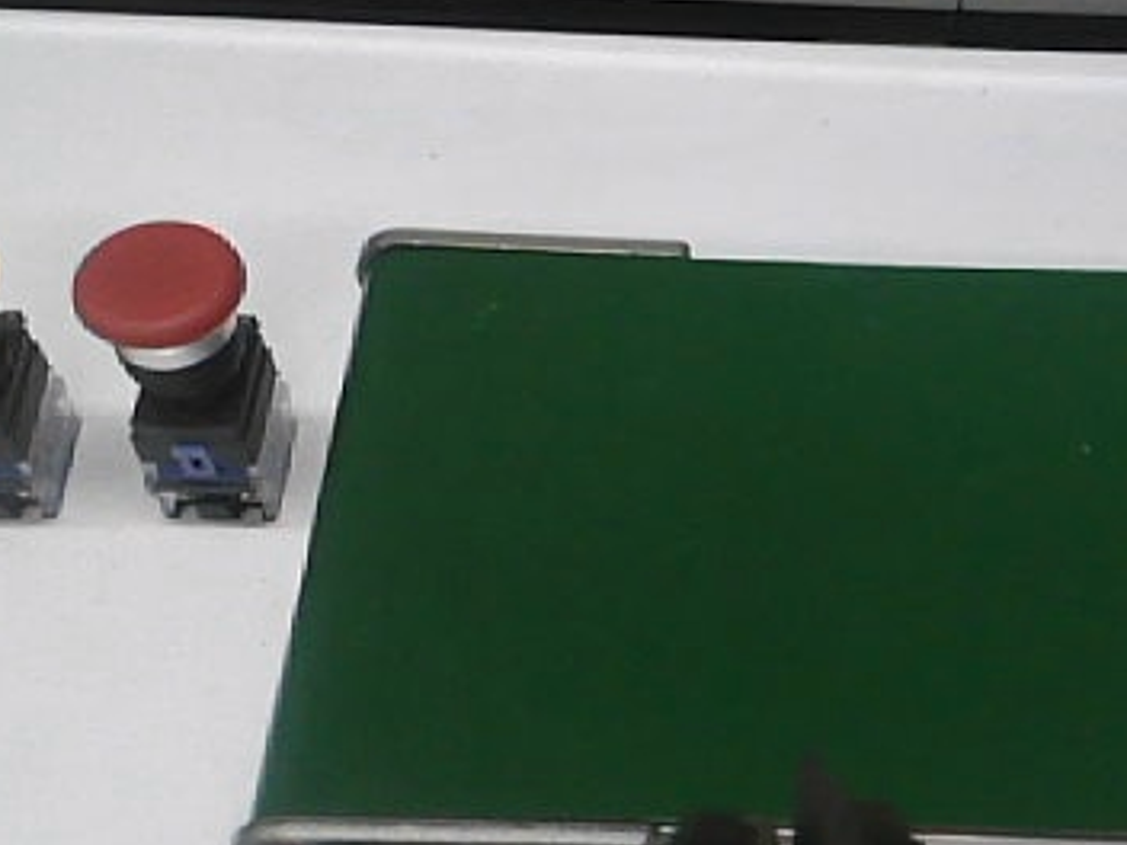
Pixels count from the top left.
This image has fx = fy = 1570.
**Question:** If only the right half of the picture were blacked out, would the red button at (161, 283) be mostly blacked out too?
**Answer:** no

**Question:** Nudging the red button at (161, 283) so it sits further from the image's vertical centre line means moving it which way, left or right?
**Answer:** left

